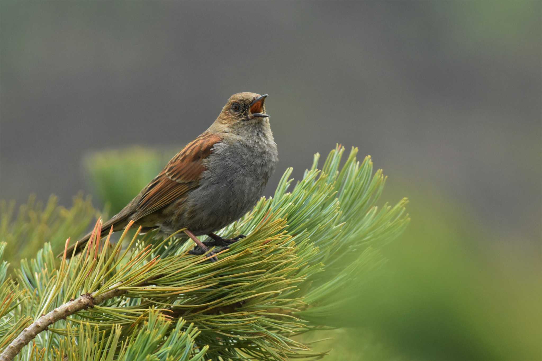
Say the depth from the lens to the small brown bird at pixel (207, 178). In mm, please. Roughly 398 mm
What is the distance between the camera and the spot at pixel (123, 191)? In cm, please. Roughly 41.7 cm
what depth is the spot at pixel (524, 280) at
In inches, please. Roughly 7.7 in
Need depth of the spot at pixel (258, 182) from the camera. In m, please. Roughly 0.399 m
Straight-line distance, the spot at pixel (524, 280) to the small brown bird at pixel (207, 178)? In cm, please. Roughly 22.7 cm
